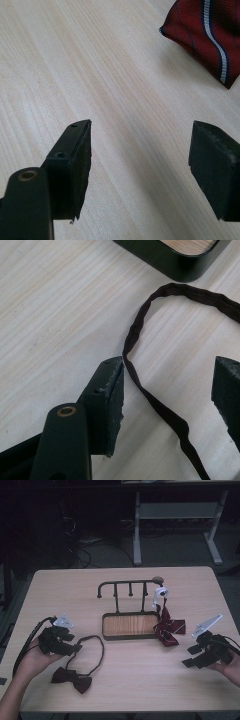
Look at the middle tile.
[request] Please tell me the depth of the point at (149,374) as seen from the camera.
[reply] Approximately 0.154 metres.
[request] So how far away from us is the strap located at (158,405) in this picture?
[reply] Approximately 0.145 metres.
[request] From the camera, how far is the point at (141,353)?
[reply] Approximately 0.159 metres.
